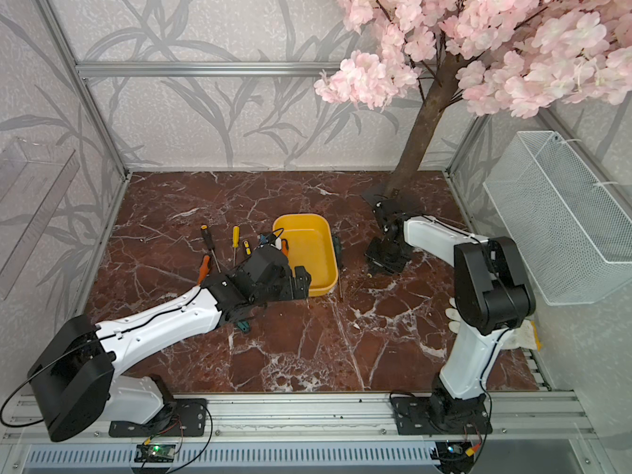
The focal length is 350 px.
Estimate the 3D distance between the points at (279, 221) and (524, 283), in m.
0.613
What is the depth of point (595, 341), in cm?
73.1
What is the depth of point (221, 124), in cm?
113.0
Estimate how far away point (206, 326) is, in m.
0.550
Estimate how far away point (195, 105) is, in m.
1.072
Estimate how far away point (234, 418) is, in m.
0.761
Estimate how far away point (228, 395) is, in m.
0.788
